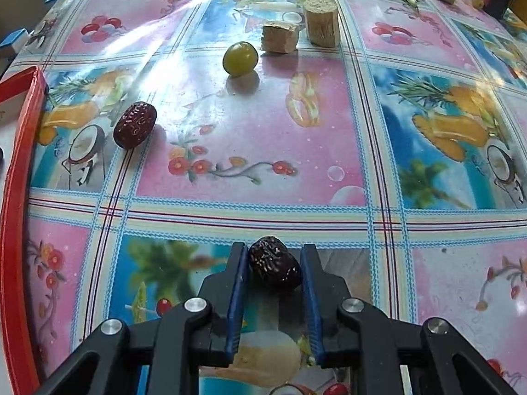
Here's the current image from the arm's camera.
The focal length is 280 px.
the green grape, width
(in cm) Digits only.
2.5
